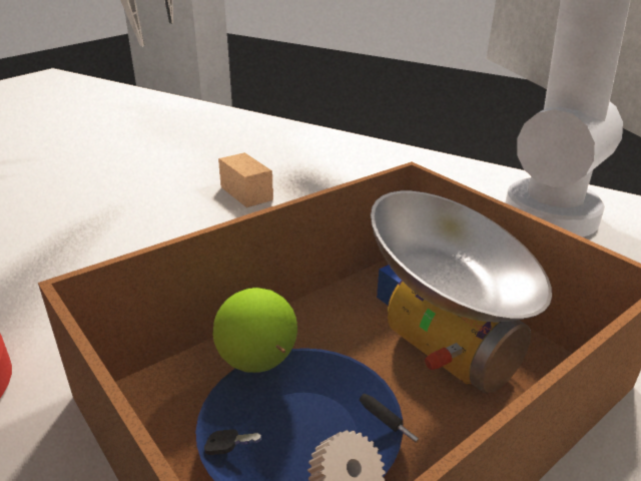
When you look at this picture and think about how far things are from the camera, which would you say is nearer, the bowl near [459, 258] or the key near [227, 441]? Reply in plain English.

The key, by the look of it.

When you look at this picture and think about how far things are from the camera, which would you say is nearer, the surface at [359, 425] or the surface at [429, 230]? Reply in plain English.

The surface at [359, 425], by the look of it.

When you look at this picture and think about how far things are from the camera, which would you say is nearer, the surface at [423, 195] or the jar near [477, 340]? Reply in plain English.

The jar near [477, 340], by the look of it.

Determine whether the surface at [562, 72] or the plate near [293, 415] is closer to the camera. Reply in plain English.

The plate near [293, 415], it seems.

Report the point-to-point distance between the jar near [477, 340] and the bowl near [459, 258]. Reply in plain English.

Just about 9.1 cm.

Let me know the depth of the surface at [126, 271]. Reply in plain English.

Somewhere near 45.6 cm.

